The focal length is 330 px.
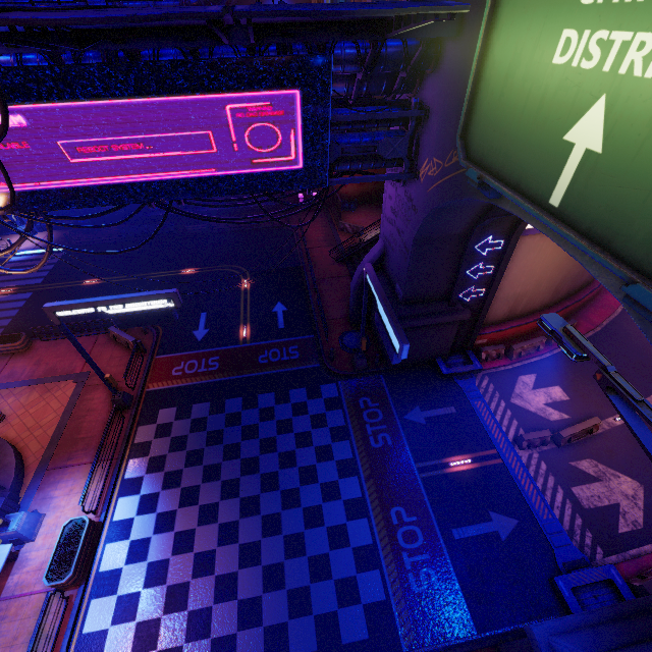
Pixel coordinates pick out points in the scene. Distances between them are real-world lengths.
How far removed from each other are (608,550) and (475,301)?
11.9 meters

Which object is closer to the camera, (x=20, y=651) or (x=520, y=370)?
(x=20, y=651)

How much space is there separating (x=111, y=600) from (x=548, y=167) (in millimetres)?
19215

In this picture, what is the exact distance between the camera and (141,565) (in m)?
13.1

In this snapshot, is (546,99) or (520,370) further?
(520,370)

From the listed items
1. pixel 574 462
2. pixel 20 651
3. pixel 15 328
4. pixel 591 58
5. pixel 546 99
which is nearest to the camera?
pixel 591 58

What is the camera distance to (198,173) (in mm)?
11508

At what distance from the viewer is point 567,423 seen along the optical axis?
1717cm

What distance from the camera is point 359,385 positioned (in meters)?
19.2

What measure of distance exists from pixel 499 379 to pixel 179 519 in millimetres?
18209

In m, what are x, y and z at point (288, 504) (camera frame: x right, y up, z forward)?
(-1.67, -8.01, 14.60)

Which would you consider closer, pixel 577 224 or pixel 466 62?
pixel 577 224

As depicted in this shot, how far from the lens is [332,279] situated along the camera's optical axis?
26562 mm

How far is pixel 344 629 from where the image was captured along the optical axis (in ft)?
38.1

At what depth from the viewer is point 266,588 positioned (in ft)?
41.0

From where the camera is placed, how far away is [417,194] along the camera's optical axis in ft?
44.4

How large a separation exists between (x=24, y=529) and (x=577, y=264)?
30594mm

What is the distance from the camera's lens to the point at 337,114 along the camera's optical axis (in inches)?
447

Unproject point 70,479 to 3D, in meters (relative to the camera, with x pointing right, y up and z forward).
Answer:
(-12.08, -7.26, 15.43)

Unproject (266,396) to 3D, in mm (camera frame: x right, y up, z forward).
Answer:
(-3431, -4076, 18766)

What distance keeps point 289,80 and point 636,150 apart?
8.63m

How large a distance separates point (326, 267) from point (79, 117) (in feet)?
65.0

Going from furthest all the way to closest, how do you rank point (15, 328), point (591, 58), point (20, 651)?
point (15, 328) → point (20, 651) → point (591, 58)
